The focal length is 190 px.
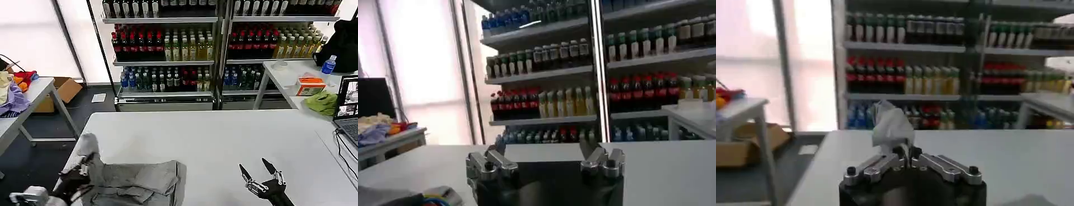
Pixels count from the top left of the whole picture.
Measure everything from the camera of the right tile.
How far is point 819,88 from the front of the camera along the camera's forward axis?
6.144 feet

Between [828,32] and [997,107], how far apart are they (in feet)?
5.513

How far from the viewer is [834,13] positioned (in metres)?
1.121

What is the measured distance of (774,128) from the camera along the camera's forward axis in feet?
5.882

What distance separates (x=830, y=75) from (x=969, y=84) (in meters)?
1.301

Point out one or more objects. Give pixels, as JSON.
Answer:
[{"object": "crumpled peak", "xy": [890, 128]}]

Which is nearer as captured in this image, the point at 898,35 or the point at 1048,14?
the point at 898,35

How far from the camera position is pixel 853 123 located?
1.413 metres

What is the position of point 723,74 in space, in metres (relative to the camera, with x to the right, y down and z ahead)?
(-1.686, -0.299, 1.791)

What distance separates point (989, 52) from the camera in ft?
4.543

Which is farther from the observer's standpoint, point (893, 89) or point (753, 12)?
point (753, 12)

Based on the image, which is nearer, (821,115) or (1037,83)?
(1037,83)

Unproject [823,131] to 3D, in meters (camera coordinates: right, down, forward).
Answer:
(-0.802, 0.292, 2.036)

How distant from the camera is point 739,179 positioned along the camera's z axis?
1416mm

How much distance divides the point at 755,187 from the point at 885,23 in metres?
1.518

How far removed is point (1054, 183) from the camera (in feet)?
1.400

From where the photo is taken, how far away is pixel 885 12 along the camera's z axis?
1.579 meters

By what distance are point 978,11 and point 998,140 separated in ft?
3.123
